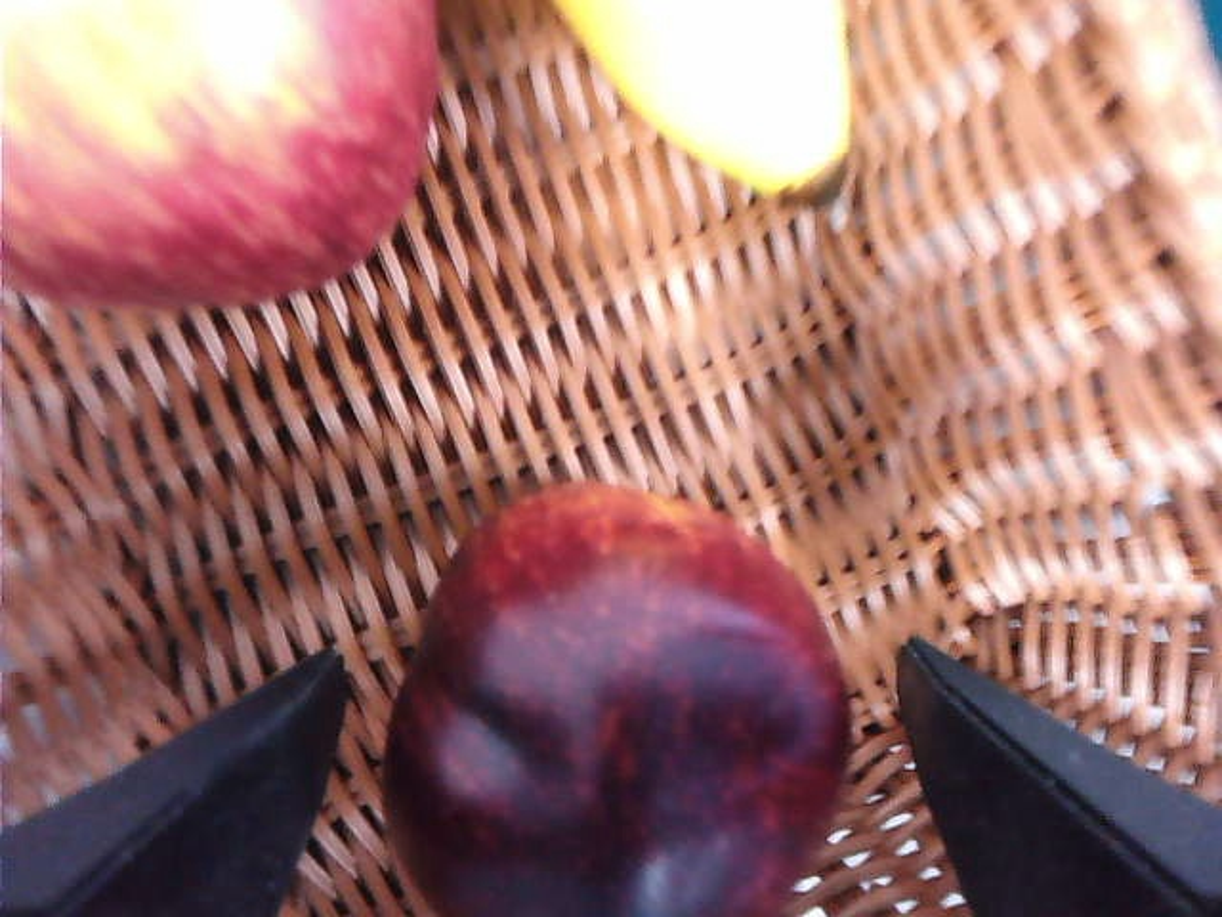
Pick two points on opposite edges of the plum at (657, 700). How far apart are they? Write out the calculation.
Real size ≈ 5.4 cm
Edge pixels: (396, 700), (844, 700)
Apparent size = 844 − 396 = 448 px
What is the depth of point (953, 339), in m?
0.142
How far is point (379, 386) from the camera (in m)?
0.149
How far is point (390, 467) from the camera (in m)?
0.150
